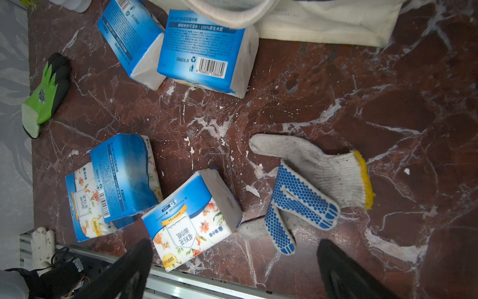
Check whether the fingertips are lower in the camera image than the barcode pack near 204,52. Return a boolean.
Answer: true
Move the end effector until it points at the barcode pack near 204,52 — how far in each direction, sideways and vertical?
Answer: left by 4.2 cm, up by 9.7 cm
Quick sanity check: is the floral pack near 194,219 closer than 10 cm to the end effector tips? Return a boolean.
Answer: false
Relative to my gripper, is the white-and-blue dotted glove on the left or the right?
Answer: right
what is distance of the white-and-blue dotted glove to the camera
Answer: 23.8 cm
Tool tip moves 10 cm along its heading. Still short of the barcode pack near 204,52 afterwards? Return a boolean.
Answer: true
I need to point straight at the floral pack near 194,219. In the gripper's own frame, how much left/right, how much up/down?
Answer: left by 5.6 cm, down by 9.7 cm
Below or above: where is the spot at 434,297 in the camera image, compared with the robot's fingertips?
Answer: below
